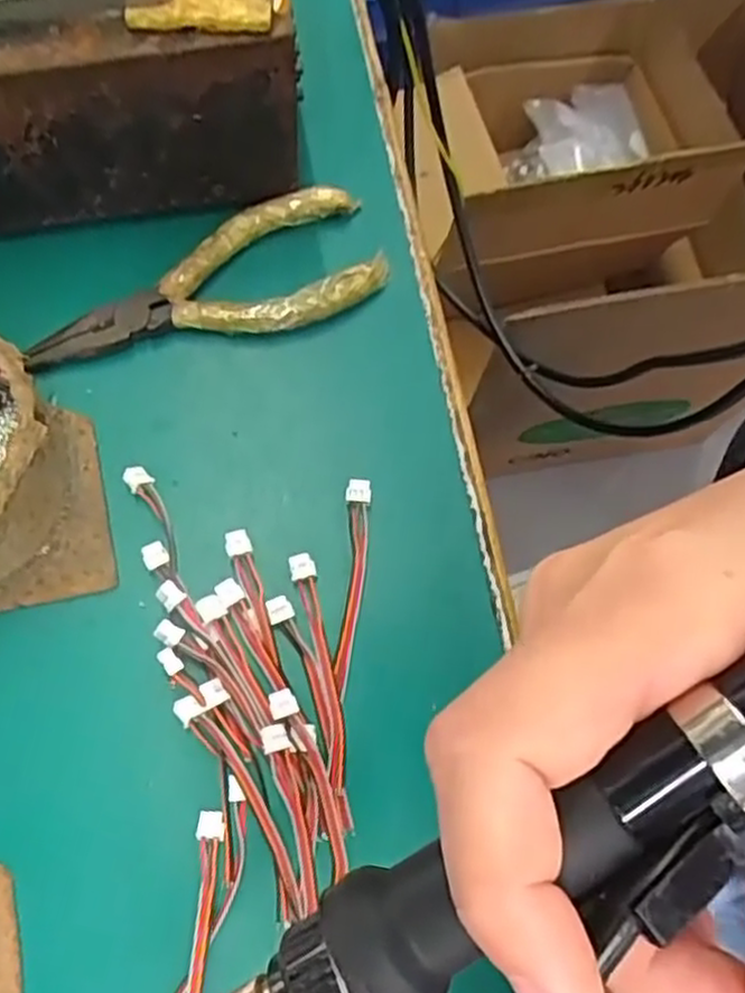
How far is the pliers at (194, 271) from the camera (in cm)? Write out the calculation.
Edge pixels: (26, 366), (386, 264)
Real span parallel to the image plane ~ 13.2 cm
Span in pixels = sqrt((386 - 26)**2 + (366 - 264)**2) = 374 px
Focal length ~ 790 px
Distance = focal length * real span / span in pixels = 790 * 13.2 / 374 = 27.9 cm
